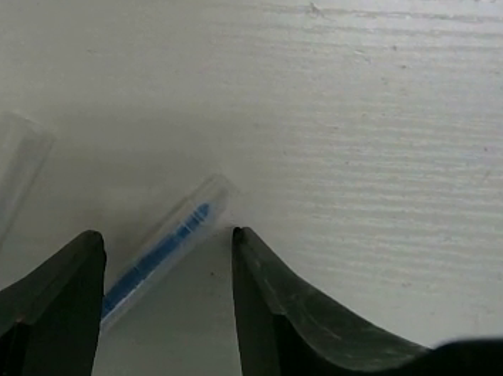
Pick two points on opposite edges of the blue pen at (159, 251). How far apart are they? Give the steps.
Physical size ≈ 1.1 cm
Edges: (145, 237), (174, 266)
Size in the image = √((174 − 145)² + (266 − 237)²) = 41 px
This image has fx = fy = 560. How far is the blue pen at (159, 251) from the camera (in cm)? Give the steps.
Depth = focal length × physical size ÷ size in the image = 560 × 1.1 ÷ 41 = 15.0 cm
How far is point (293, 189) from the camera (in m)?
0.15
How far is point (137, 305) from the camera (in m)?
0.16
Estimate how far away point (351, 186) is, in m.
0.15
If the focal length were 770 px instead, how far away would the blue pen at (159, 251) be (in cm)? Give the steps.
Depth = focal length × physical size ÷ size in the image = 770 × 1.1 ÷ 41 = 20.7 cm
